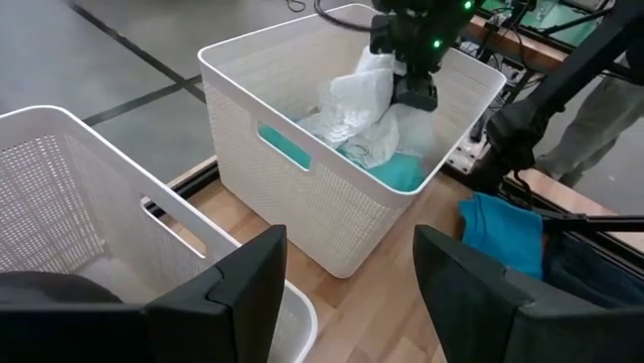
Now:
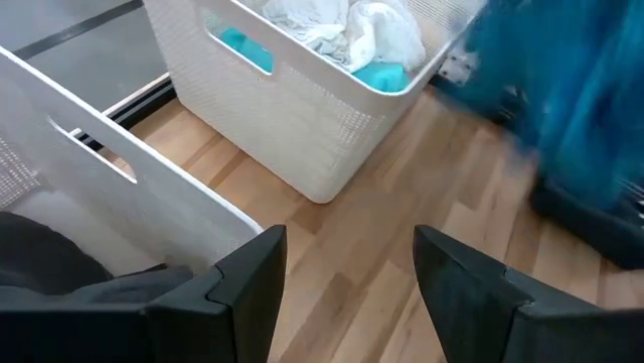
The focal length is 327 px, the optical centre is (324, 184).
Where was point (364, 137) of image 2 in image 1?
[383, 224]
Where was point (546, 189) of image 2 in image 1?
[553, 272]
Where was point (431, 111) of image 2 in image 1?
[440, 197]
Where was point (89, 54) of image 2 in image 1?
[131, 130]
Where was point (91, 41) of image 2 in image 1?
[134, 119]
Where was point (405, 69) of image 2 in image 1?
[417, 166]
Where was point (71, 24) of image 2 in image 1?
[118, 104]
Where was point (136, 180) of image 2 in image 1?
[204, 256]
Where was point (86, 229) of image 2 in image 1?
[134, 293]
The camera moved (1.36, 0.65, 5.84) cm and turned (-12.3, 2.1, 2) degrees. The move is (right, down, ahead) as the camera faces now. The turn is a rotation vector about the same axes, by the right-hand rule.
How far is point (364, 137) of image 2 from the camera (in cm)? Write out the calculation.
In image 1: (383, 224)
Lens distortion: small
Corrected for the turn = (383, 224) rotated by (12.3, -2.1, -2) degrees = (371, 152)
Shift in y = 152 - 137 = 15 px
Pixels from centre = 152 - 184 = -32 px
Depth = (focal length * move down - pixels from centre * move ahead) / shift = (327 * 0.65 - (-32) * 5.84) / 15 = (212.55 - (-186.88)) / 15 = 399.43 / 15 = 26.6 cm
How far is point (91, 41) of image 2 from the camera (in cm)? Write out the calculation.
In image 1: (134, 119)
Lens distortion: small
Corrected for the turn = (134, 119) rotated by (12.3, -2.1, -2) degrees = (100, 47)
Shift in x = 100 - 91 = 9 px, too small to triangulate
Depth by eye: about 170.1 cm
